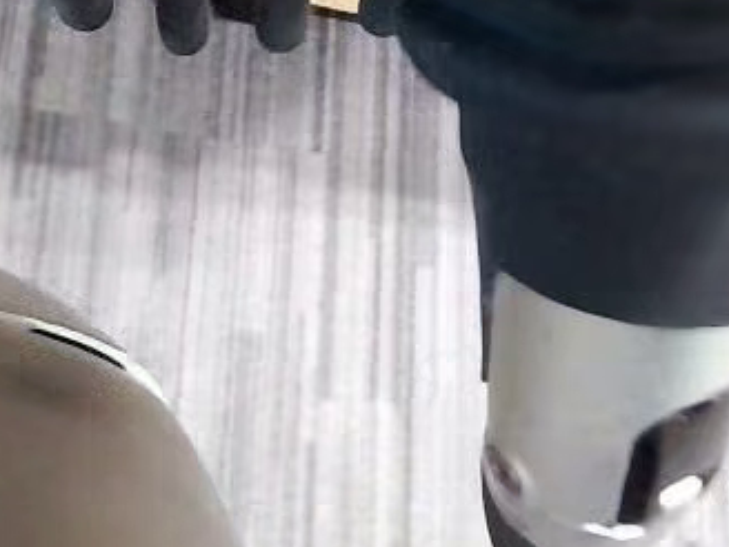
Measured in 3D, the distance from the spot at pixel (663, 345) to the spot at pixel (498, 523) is 41 mm.
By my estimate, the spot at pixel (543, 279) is 76 mm from the camera.
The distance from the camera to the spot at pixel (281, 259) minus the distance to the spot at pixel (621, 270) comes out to 549 mm.
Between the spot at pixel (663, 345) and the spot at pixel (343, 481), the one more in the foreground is the spot at pixel (663, 345).
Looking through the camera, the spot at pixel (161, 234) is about 572 mm away.
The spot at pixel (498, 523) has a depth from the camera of 103 mm.
